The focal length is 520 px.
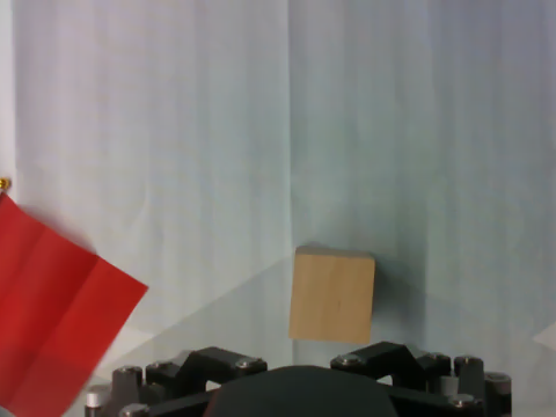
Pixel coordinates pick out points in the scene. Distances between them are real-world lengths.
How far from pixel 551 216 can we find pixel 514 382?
139 millimetres

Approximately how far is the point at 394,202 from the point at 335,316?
0.369ft

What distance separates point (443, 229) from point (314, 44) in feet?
0.60

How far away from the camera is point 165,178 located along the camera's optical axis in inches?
16.90

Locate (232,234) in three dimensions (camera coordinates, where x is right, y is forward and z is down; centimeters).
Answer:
(-3.7, 42.8, 2.1)

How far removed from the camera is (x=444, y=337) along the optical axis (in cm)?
42.1

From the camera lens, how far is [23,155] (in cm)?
43.2

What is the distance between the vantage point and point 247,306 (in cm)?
42.8

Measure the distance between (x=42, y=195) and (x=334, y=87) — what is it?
250 millimetres

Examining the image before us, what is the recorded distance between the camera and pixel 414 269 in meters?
0.42

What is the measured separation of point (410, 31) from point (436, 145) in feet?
0.31

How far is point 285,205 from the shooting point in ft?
1.40

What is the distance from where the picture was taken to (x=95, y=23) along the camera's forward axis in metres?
0.43

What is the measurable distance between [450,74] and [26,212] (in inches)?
14.14

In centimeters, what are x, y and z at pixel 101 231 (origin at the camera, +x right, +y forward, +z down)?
(-14.2, 43.1, 1.8)

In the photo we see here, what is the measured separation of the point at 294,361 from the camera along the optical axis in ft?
1.40

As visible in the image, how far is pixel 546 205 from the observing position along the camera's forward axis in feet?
1.37

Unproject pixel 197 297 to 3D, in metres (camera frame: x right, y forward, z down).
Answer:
(-0.065, 0.429, 0.072)
